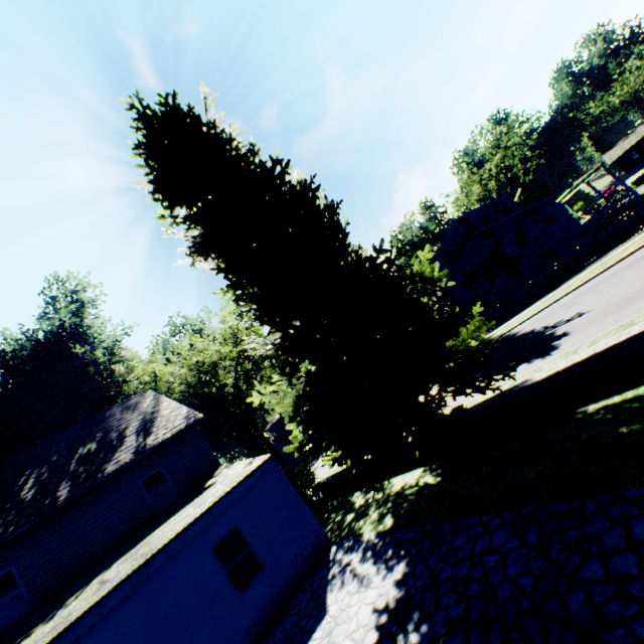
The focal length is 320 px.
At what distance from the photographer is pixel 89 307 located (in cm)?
2805

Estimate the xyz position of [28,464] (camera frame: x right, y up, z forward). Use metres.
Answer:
(-13.54, -6.57, 14.86)

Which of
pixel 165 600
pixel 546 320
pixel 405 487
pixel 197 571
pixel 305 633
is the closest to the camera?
pixel 305 633

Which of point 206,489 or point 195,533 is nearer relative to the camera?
point 195,533

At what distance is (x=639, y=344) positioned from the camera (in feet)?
21.2

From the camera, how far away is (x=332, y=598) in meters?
7.66

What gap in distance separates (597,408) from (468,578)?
14.2ft

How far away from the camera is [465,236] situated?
35.8 metres

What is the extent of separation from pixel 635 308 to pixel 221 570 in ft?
46.6

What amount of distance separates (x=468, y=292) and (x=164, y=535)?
26263 mm

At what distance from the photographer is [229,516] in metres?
9.92

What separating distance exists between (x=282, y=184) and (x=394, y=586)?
1000 cm

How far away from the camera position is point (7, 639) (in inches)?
349

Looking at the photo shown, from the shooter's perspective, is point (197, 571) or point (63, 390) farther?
point (63, 390)

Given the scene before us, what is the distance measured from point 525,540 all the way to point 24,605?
24.5m

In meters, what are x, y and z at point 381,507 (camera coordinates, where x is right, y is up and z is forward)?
(1.90, -5.90, 10.23)

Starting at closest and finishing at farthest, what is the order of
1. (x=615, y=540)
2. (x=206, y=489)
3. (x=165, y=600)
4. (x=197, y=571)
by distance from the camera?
(x=615, y=540) < (x=165, y=600) < (x=197, y=571) < (x=206, y=489)

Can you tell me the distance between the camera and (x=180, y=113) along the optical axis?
11.2 metres

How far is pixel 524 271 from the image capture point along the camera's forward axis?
25.4 meters

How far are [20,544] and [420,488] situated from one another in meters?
13.6

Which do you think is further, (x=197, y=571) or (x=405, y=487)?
(x=405, y=487)

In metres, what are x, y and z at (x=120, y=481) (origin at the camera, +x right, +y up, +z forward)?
(-8.26, -6.53, 13.19)

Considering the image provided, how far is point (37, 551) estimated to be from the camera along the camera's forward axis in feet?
36.4
